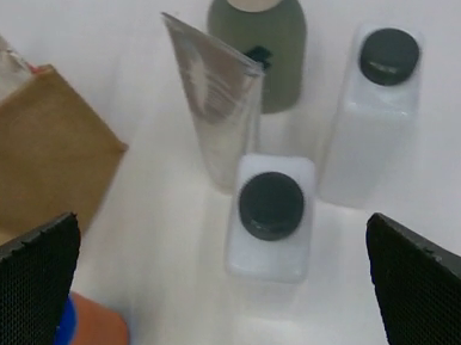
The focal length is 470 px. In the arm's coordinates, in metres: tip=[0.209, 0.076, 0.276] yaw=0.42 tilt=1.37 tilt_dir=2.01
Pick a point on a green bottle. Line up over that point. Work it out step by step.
Green bottle: at (257, 18)
Going straight down, the gripper lands at: (250, 332)
Gap right in the image ≈ 0.014 m
Gap up in the image ≈ 0.210 m
Image right, in the arm's axes = (cos(yaw), sin(yaw)) = (cos(0.42), sin(0.42)) = (0.913, 0.408)
Image up, in the arm's axes = (-sin(yaw), cos(yaw)) = (-0.408, 0.913)
Move = gap right × image right + gap up × image up = 0.014 × (0.913, 0.408) + 0.210 × (-0.408, 0.913) = (-0.073, 0.197) m
New position = tip + move = (0.209, 0.076) + (-0.073, 0.197) = (0.136, 0.273) m
Length of the move = √((-0.073)² + 0.197²) = 0.210 m
Already lined up (within 0.02 m)? 0.210 ≥ 0.02, so no
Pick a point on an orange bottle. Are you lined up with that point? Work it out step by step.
Orange bottle: at (92, 332)
Going straight down, the gripper lands at: (250, 332)
Gap right in the image ≈ -0.099 m
Gap up in the image ≈ -0.012 m
Image right, in the arm's axes = (cos(yaw), sin(yaw)) = (cos(0.42), sin(0.42)) = (0.913, 0.408)
Image up, in the arm's axes = (-sin(yaw), cos(yaw)) = (-0.408, 0.913)
Move = gap right × image right + gap up × image up = -0.099 × (0.913, 0.408) + (-0.012) × (-0.408, 0.913) = (-0.085, -0.051) m
New position = tip + move = (0.209, 0.076) + (-0.085, -0.051) = (0.124, 0.025) m
Length of the move = √((-0.085)² + (-0.051)²) = 0.099 m
Lined up (within 0.02 m)? 0.099 ≥ 0.02, so no
